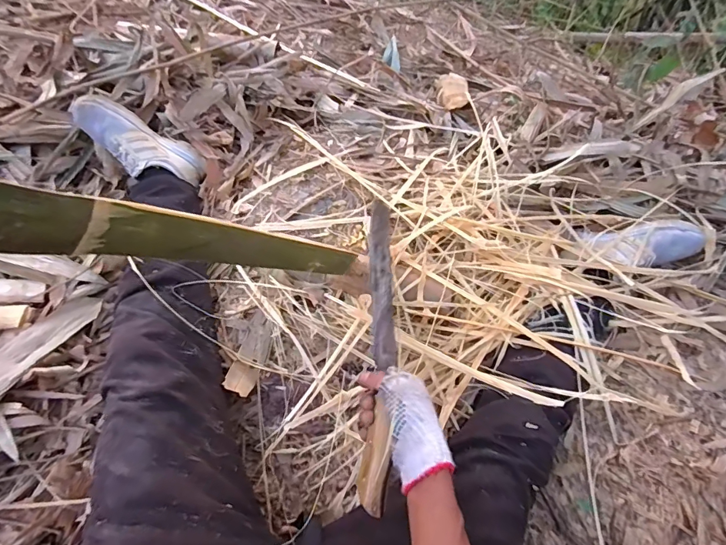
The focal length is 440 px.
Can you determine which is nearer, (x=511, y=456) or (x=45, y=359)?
(x=511, y=456)

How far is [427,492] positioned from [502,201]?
0.531m

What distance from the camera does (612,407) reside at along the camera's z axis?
700 mm

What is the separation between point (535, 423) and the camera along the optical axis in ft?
1.841

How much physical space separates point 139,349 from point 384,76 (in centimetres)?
86.7

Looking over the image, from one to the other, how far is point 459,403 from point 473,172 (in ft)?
1.390

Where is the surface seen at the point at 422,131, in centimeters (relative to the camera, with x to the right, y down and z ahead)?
(13.0, -30.8, 95.7)

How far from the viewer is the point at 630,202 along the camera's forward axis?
842 millimetres

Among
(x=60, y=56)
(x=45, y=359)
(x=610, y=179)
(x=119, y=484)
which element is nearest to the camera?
(x=119, y=484)

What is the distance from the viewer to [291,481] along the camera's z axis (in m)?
0.634

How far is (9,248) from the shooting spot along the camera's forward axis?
0.816 ft

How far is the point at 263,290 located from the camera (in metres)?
0.721

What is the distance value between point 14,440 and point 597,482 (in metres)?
0.803

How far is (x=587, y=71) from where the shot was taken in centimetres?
168.8

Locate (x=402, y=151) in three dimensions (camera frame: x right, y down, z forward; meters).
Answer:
(0.082, -0.249, 0.902)

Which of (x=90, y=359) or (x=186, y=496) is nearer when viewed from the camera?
(x=186, y=496)

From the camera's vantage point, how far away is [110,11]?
1.233 meters

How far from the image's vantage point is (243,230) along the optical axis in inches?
16.72

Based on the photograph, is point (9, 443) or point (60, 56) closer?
point (9, 443)

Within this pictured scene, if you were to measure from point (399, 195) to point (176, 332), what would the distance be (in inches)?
17.59

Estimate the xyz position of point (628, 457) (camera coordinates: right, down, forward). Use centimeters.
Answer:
(39.4, 27.4, 65.0)

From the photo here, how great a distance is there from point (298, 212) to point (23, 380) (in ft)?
1.579

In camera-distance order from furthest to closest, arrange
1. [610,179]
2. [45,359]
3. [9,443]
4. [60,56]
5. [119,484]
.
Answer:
[60,56], [610,179], [45,359], [9,443], [119,484]
